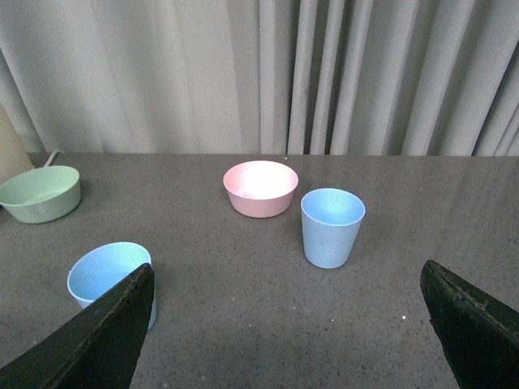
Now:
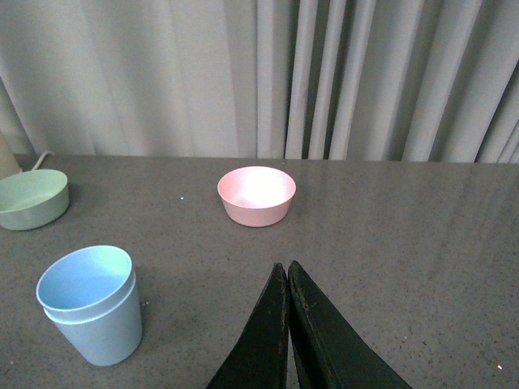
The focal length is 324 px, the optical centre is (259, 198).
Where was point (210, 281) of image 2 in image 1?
[218, 268]
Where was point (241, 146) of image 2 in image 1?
[244, 142]
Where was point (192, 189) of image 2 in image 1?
[198, 183]
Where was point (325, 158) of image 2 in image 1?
[326, 153]
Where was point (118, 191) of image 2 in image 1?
[127, 186]
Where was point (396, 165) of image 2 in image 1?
[395, 159]
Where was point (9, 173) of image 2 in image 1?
[22, 170]
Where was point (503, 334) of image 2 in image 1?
hidden
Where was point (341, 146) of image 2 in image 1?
[342, 141]
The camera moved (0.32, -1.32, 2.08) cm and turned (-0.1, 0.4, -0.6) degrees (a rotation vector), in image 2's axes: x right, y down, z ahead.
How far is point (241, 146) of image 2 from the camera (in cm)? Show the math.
Same point in image 1: (244, 142)
Lens distortion: small
Corrected for the turn = (244, 142) rotated by (0.1, -0.4, 0.6) degrees = (242, 141)
Parallax in y = 141 - 146 = -5 px, too small to triangulate
Estimated depth ~ 68.7 cm
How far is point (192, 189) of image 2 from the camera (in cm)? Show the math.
Same point in image 1: (198, 183)
Lens distortion: small
Corrected for the turn = (198, 183) rotated by (0.1, -0.4, 0.6) degrees = (196, 182)
Parallax in y = 182 - 189 = -7 px, too small to triangulate
Estimated depth ~ 58.4 cm
